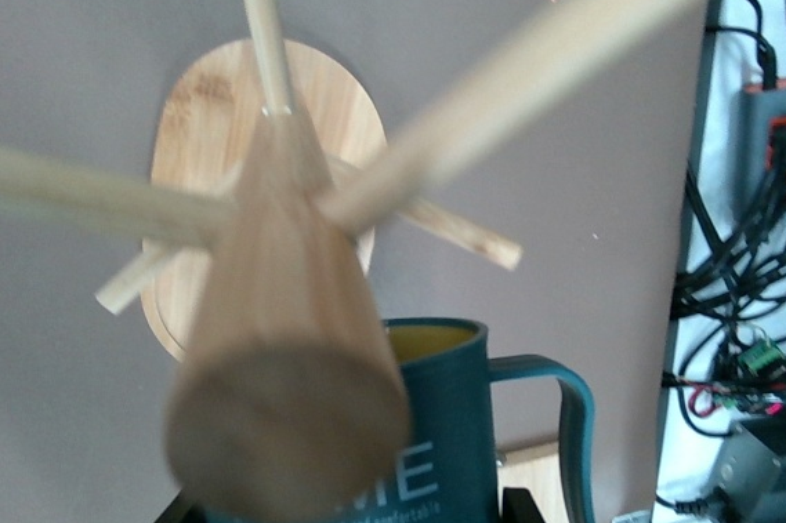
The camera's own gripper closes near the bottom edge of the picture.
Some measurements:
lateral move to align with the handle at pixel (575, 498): Right by 7 centimetres.
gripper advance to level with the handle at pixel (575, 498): 2 centimetres.
